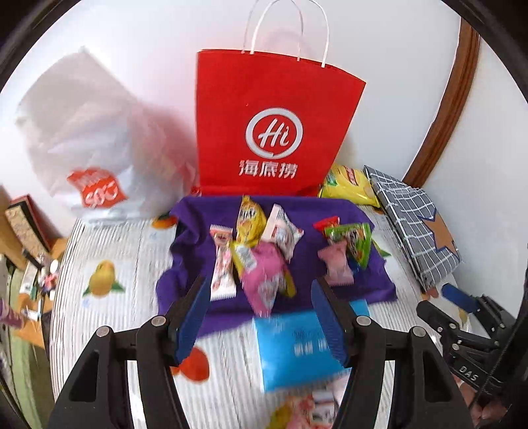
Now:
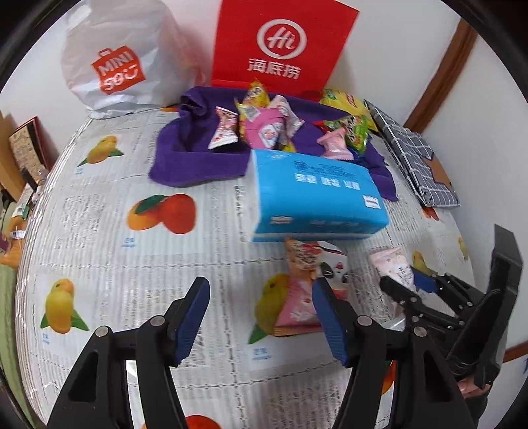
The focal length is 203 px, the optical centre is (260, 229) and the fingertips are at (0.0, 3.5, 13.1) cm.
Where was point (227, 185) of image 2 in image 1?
[232, 336]
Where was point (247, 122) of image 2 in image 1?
[245, 274]
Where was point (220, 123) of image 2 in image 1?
[217, 256]
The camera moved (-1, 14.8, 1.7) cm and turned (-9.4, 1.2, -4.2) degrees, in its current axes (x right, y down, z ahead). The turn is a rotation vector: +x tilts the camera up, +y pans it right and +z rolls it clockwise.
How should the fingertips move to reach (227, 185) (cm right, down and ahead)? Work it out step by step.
Match in image 1: (232, 336)
Lens distortion: too large to triangulate
Depth by eye ≈ 24.3 cm
Right of the camera ≈ -4.1 cm
Down from the camera ≈ -5.4 cm
From the fingertips = (right, down, depth) − fingertips = (-4.1, -5.4, 24.3) − (0.0, 3.5, 13.1) = (-4.1, -8.9, 11.2) cm
Between the fingers? no
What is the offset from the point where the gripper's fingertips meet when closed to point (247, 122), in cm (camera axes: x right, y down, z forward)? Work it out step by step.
Match in image 1: (245, 274)
Lens distortion: too large to triangulate
Depth by eye ≈ 22.6 cm
Right of the camera ≈ -1.6 cm
Down from the camera ≈ -13.2 cm
From the fingertips = (right, down, depth) − fingertips = (-1.6, -13.2, 22.6) − (0.0, 3.5, 13.1) = (-1.6, -16.7, 9.5) cm
Between the fingers? no
